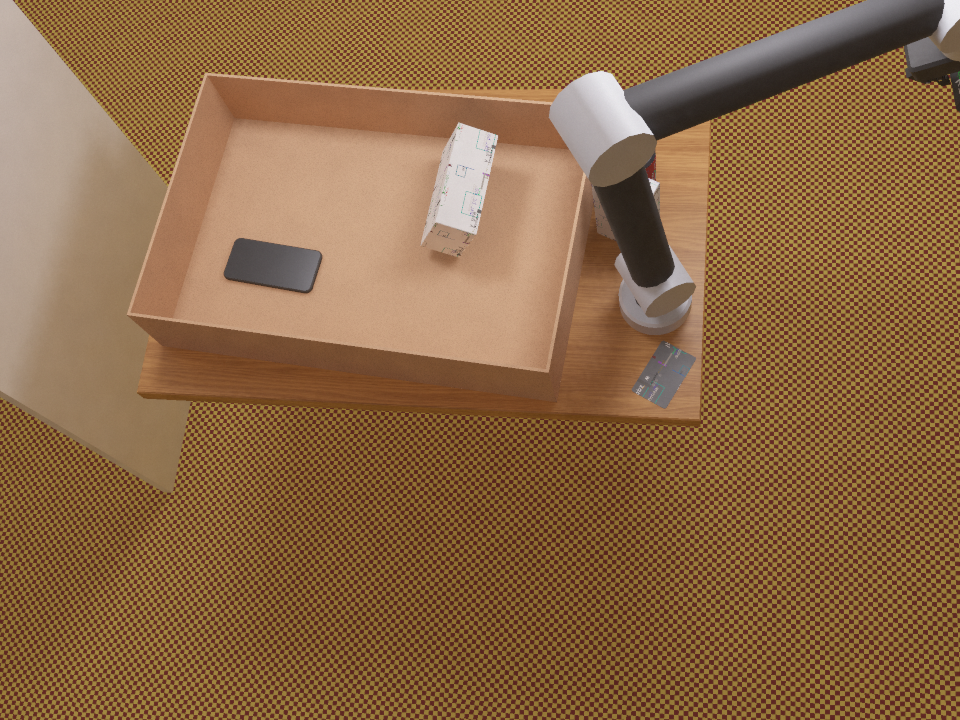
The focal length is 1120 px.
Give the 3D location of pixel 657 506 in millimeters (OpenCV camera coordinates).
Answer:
(334, 276, 2103)

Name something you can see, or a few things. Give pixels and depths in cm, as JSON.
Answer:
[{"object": "phone", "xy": [273, 265], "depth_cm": 167.5}]

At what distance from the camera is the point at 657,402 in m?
1.52

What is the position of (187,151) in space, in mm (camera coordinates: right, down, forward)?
(-434, -309, 1656)

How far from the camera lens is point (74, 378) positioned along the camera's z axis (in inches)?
74.00

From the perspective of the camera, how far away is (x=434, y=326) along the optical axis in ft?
5.28

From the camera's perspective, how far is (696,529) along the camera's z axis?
2077 mm

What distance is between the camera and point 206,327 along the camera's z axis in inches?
60.59

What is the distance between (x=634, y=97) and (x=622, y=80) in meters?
1.41

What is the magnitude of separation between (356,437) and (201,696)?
57.1 centimetres

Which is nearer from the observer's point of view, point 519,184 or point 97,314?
point 519,184

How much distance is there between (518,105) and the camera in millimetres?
1591

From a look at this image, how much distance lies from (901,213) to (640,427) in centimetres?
68.5

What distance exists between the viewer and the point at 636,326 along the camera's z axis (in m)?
1.54

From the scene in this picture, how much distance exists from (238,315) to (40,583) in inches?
36.66

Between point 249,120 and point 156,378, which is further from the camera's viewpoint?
point 249,120

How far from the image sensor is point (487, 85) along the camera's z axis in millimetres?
2493
